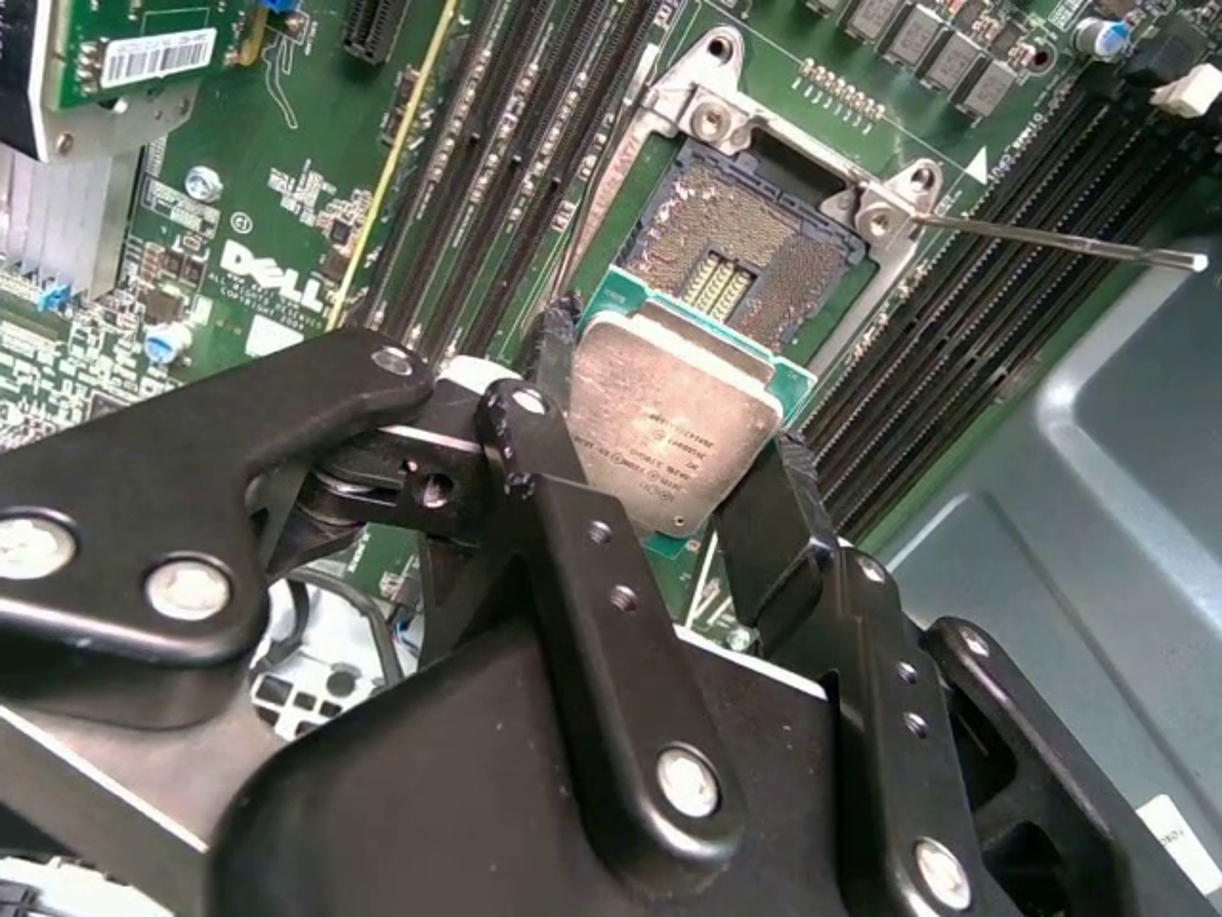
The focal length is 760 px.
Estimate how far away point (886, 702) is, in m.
0.087
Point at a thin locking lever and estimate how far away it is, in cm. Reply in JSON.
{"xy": [1060, 237], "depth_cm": 13.5}
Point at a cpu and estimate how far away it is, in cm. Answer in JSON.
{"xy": [673, 426], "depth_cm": 14.3}
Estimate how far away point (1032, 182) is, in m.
0.172
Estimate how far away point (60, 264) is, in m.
0.179
